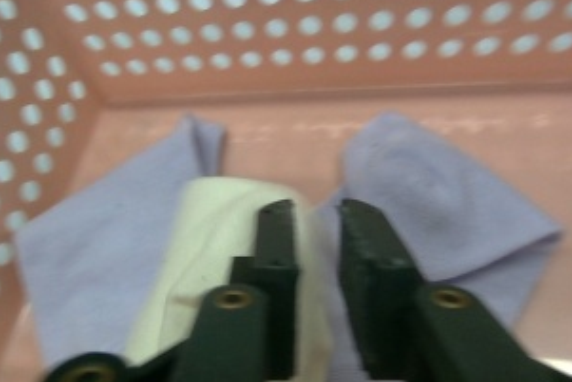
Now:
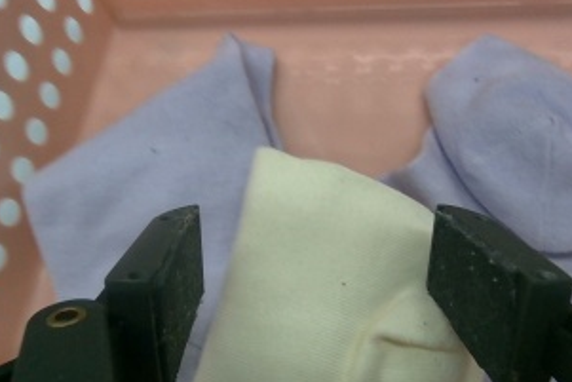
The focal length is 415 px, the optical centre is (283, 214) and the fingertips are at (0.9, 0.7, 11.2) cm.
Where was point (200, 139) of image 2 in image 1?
[156, 196]
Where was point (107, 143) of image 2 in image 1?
[84, 200]
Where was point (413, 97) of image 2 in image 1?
[330, 161]
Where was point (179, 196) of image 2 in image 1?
[136, 242]
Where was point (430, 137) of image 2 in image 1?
[338, 190]
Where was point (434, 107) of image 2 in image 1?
[344, 168]
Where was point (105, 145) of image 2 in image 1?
[82, 200]
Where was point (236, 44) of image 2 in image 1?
[191, 120]
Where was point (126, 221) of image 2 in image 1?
[92, 262]
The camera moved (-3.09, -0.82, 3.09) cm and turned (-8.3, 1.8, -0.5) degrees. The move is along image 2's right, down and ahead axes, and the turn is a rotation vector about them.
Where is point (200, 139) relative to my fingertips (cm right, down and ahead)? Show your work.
Match in image 1: (156, 196)
Lens distortion: small
Corrected for the turn = (156, 196) rotated by (8.3, -1.8, 0.5) degrees = (140, 133)
Parallax in x = 140 − 200 = -60 px
Pixels from centre = 140 − 283 = -143 px
Depth = (focal length × move right − pixels from centre × move ahead) ÷ parallax = (415 × (-3.09) − (-143) × 3.09) ÷ (-60) = (-1282.35 − (-441.87)) ÷ (-60) = -840.48 ÷ (-60) = 14.0 cm
Right of the camera = (x − centre x) × depth ÷ focal length = (200 − 283) × 14.0 ÷ 415 = -2.8 cm
Down from the camera = (y − centre y) × depth ÷ focal length = (139 − 214) × 14.0 ÷ 415 = -2.5 cm
From the fingertips = (right, down, depth) − fingertips = (-2.8, -2.5, 14.0) − (0.9, 0.7, 11.2) = (-3.7, -3.2, 2.8) cm
Between the fingers? no
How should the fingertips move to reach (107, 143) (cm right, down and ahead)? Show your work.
Match in image 1: (84, 200)
Lens distortion: small
Corrected for the turn = (84, 200) rotated by (8.3, -1.8, 0.5) degrees = (65, 137)
Parallax in x = 65 − 107 = -42 px
Pixels from centre = 65 − 283 = -218 px
Depth = (focal length × move right − pixels from centre × move ahead) ÷ parallax = (415 × (-3.09) − (-218) × 3.09) ÷ (-42) = (-1282.35 − (-673.62)) ÷ (-42) = -608.73 ÷ (-42) = 14.5 cm
Right of the camera = (x − centre x) × depth ÷ focal length = (107 − 283) × 14.5 ÷ 415 = -6.1 cm
Down from the camera = (y − centre y) × depth ÷ focal length = (143 − 214) × 14.5 ÷ 415 = -2.5 cm
From the fingertips = (right, down, depth) − fingertips = (-6.1, -2.5, 14.5) − (0.9, 0.7, 11.2) = (-7.0, -3.2, 3.3) cm
Between the fingers? no
